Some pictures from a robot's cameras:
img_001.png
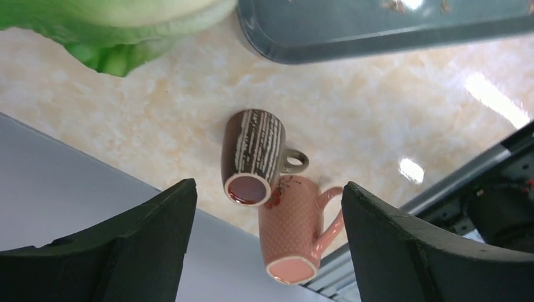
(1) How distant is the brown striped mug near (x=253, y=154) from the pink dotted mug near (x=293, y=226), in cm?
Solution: Approximately 10 cm.
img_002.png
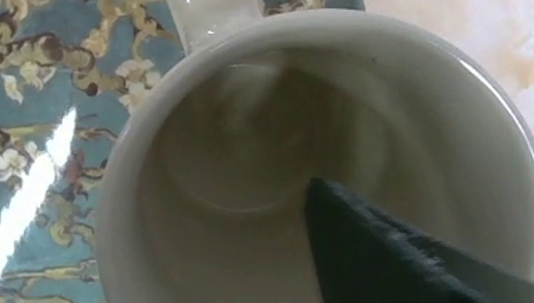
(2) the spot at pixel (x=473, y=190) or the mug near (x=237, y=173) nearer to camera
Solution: The spot at pixel (x=473, y=190).
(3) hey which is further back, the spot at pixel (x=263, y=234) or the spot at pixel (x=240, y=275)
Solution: The spot at pixel (x=263, y=234).
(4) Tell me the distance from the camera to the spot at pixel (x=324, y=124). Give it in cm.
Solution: Approximately 25 cm.
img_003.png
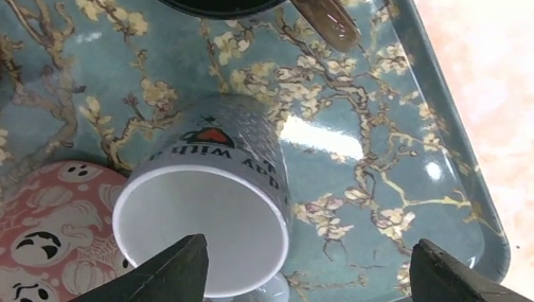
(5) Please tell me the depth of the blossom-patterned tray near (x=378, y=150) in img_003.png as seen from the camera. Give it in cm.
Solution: Approximately 25 cm.
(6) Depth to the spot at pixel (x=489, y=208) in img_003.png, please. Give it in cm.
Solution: Approximately 25 cm.
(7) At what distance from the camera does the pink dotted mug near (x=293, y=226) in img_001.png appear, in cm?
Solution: Approximately 31 cm.
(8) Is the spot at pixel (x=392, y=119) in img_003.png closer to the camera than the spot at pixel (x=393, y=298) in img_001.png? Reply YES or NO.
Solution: NO.
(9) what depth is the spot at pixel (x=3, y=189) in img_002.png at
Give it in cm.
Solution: Approximately 25 cm.
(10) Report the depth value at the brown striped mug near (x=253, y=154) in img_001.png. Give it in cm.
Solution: Approximately 26 cm.
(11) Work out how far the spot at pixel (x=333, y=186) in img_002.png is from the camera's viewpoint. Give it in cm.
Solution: Approximately 14 cm.
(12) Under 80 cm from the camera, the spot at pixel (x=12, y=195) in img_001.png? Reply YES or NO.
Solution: YES.
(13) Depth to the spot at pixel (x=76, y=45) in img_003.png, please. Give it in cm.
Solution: Approximately 24 cm.
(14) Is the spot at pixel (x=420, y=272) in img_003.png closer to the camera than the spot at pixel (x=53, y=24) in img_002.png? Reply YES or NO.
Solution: YES.
